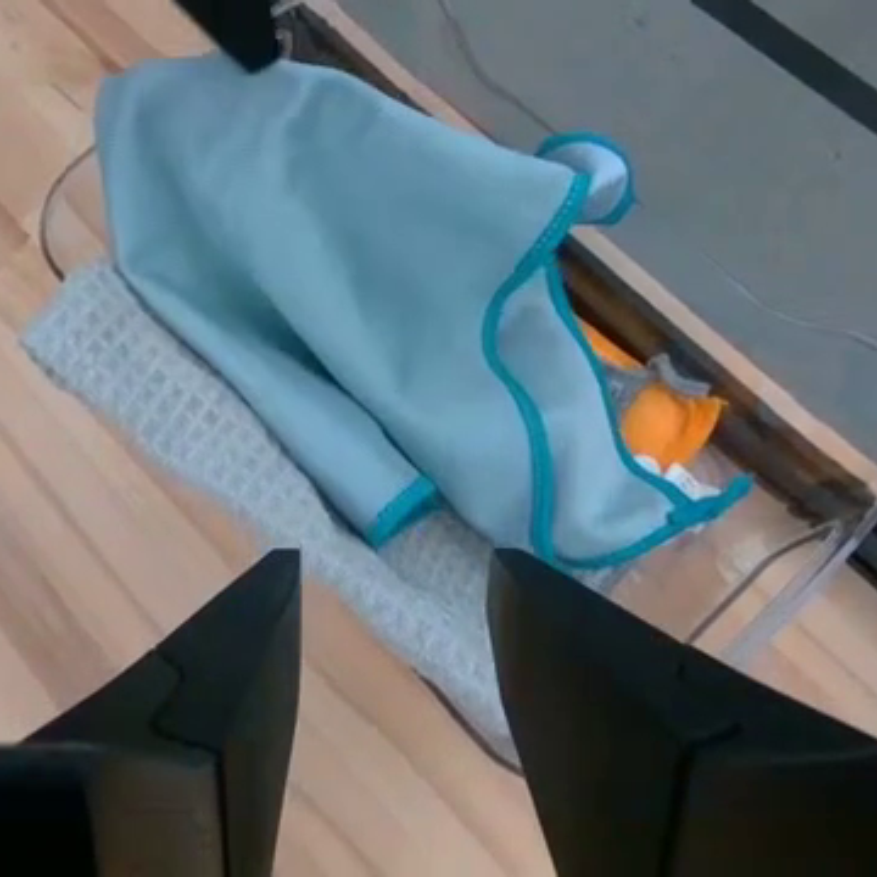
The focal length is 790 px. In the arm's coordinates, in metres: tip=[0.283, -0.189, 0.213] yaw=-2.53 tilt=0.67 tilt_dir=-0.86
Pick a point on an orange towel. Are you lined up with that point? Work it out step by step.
Orange towel: at (661, 420)
Where the gripper would land if lowered vertically: (399, 633)
Error right in the picture ≈ 0.106 m
Error up in the picture ≈ 0.087 m
Picture right, in the arm's axes = (cos(yaw), sin(yaw)) = (cos(-2.53), sin(-2.53)) = (-0.819, -0.574)
Picture up, in the arm's axes = (-sin(yaw), cos(yaw)) = (0.574, -0.819)
Move = error right · picture right + error up · picture up = 0.106 · (-0.819, -0.574) + 0.087 · (0.574, -0.819) = (-0.037, -0.132) m
Goal = tip + move = (0.283, -0.189) + (-0.037, -0.132) = (0.246, -0.321) m
Distance to move = √((-0.037)² + (-0.132)²) = 0.137 m
Lined up (within 0.02 m)? 0.137 ≥ 0.02, so no
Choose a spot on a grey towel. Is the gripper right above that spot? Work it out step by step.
Grey towel: at (191, 400)
Where the gripper would land if lowered vertically: (399, 633)
Error right in the picture ≈ -0.062 m
Error up in the picture ≈ 0.070 m
Picture right, in the arm's axes = (cos(yaw), sin(yaw)) = (cos(-2.53), sin(-2.53)) = (-0.819, -0.574)
Picture up, in the arm's axes = (-sin(yaw), cos(yaw)) = (0.574, -0.819)
Move = error right · picture right + error up · picture up = -0.062 · (-0.819, -0.574) + 0.070 · (0.574, -0.819) = (0.091, -0.022) m
Goal = tip + move = (0.283, -0.189) + (0.091, -0.022) = (0.374, -0.211) m
Distance to move = √(0.091² + (-0.022)²) = 0.094 m
Lined up (within 0.02 m)? 0.094 ≥ 0.02, so no
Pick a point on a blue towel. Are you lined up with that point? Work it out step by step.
Blue towel: at (339, 291)
Where the gripper would land if lowered vertically: (399, 633)
Error right in the picture ≈ -0.017 m
Error up in the picture ≈ 0.117 m
Picture right, in the arm's axes = (cos(yaw), sin(yaw)) = (cos(-2.53), sin(-2.53)) = (-0.819, -0.574)
Picture up, in the arm's axes = (-sin(yaw), cos(yaw)) = (0.574, -0.819)
Move = error right · picture right + error up · picture up = -0.017 · (-0.819, -0.574) + 0.117 · (0.574, -0.819) = (0.081, -0.086) m
Goal = tip + move = (0.283, -0.189) + (0.081, -0.086) = (0.364, -0.275) m
Distance to move = √(0.081² + (-0.086)²) = 0.118 m
Lined up (within 0.02 m)? 0.118 ≥ 0.02, so no
